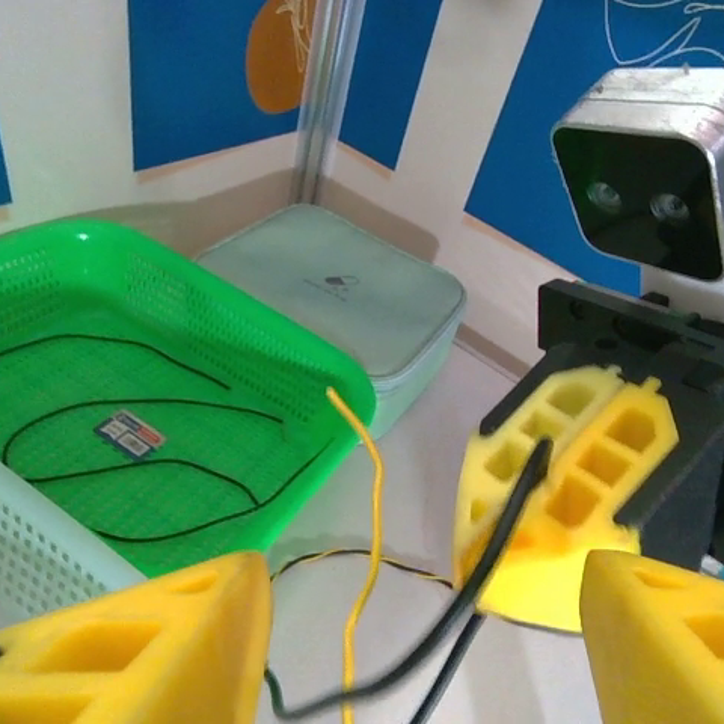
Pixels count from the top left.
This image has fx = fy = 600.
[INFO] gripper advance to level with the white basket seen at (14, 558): 22 cm
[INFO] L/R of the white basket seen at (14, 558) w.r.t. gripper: Left
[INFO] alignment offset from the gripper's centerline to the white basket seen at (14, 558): Left by 26 cm, down by 21 cm
